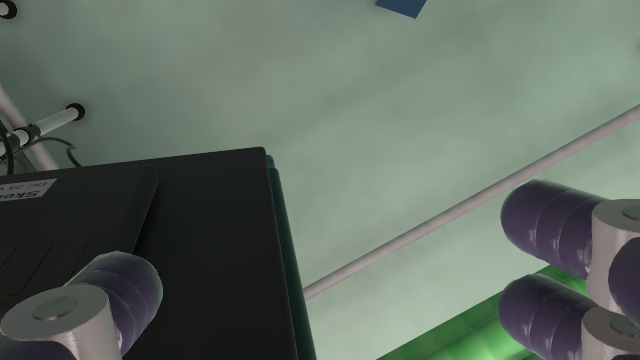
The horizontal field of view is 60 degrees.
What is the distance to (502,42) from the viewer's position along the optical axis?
1.490 metres

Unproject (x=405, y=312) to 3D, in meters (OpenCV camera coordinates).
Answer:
(0.254, 0.394, 1.658)

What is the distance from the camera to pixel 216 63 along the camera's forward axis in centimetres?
140.8

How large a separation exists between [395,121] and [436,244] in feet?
1.263

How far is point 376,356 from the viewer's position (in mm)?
1683

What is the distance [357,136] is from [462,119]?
0.967 ft

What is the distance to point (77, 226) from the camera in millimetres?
279

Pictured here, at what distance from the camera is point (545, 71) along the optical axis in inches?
60.05

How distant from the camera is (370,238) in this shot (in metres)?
1.583

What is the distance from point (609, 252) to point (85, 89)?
145.3 centimetres

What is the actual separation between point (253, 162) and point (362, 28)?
1111mm

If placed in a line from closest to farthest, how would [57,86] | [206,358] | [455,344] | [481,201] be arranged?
[206,358], [455,344], [481,201], [57,86]

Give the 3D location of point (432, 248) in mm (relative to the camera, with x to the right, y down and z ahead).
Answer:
(326, 198, 1616)

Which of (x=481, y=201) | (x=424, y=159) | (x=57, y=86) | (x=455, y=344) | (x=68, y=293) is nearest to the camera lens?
(x=68, y=293)

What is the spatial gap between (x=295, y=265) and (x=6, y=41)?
133.2cm

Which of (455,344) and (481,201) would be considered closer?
(455,344)

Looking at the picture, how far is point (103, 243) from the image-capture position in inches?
10.18

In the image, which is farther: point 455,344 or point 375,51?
point 375,51

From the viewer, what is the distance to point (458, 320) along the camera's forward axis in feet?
2.615

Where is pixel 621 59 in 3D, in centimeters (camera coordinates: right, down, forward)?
(83.5, -33.4, 154.5)

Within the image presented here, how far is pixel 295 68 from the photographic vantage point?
4.713 feet

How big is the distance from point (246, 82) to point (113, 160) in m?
0.397

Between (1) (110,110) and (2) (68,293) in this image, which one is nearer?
(2) (68,293)
